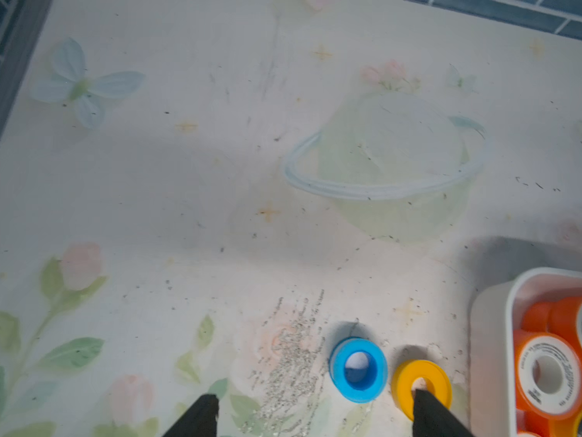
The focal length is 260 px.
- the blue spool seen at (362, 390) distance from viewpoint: 9.7 inches
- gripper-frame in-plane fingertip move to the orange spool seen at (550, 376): Right by 8.9 inches, down by 4.9 inches
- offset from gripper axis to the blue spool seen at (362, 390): Right by 1.8 inches, down by 5.3 inches
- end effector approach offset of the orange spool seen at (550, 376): 4.2 inches
